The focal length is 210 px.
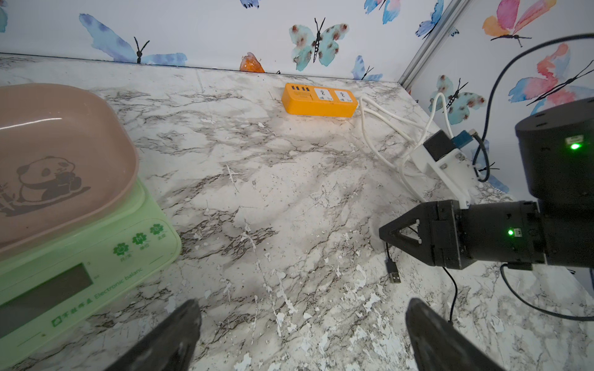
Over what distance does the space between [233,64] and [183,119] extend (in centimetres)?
20.2

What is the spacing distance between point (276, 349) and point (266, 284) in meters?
0.057

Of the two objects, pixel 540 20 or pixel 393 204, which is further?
pixel 540 20

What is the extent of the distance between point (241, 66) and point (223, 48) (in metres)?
0.049

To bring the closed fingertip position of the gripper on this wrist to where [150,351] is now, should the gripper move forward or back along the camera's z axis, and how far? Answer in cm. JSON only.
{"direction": "back", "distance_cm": 2.7}

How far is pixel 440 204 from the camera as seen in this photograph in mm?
224

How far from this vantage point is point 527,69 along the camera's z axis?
47.7 cm

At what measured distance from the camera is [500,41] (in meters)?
0.507

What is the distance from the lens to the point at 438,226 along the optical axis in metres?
0.216

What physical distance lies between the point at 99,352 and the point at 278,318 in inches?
5.79

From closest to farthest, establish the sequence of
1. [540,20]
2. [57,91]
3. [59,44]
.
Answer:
[57,91] < [59,44] < [540,20]

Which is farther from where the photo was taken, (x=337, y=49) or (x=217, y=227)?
(x=337, y=49)

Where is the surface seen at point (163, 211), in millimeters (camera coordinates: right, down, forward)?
(-155, 25, 237)

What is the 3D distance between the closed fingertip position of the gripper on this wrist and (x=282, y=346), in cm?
14.6

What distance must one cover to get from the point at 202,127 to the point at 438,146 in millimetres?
328

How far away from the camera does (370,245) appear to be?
30.3 centimetres

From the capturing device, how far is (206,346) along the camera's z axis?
0.615ft

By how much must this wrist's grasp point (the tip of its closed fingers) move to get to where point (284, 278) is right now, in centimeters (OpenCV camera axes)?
(-1.8, 4.6, 14.5)

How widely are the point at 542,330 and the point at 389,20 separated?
0.650 meters

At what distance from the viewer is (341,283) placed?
0.846 feet

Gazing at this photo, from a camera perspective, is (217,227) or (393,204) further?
(393,204)

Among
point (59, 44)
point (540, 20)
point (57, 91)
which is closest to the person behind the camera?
point (57, 91)

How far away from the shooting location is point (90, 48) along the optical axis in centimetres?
33.1

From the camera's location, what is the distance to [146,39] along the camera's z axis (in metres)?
0.352

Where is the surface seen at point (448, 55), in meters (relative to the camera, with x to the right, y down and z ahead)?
(0.429, -0.362, 0.604)

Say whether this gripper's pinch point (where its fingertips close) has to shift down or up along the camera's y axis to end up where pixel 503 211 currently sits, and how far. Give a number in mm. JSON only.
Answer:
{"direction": "up", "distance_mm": 31}

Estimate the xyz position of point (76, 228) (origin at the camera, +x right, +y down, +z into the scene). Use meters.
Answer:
(-0.182, 0.030, 0.170)
